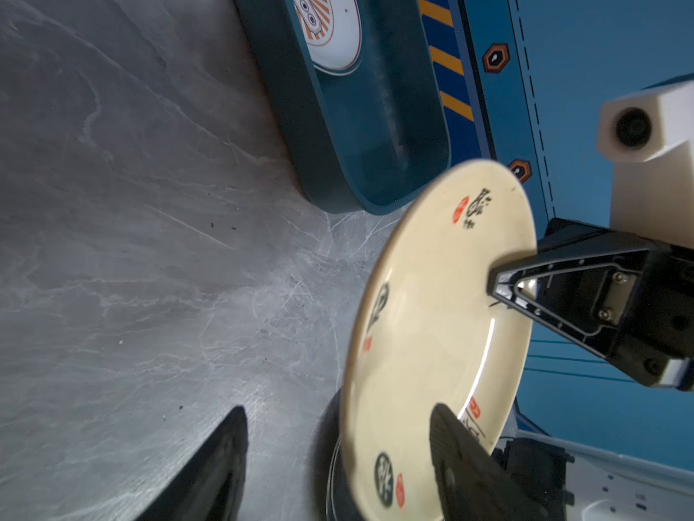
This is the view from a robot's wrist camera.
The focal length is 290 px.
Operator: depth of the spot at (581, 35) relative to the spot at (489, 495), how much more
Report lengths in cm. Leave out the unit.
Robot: 39.2
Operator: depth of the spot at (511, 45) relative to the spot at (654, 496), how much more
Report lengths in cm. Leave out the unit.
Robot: 17.5
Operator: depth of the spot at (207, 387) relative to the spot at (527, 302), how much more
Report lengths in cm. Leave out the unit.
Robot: 3.1
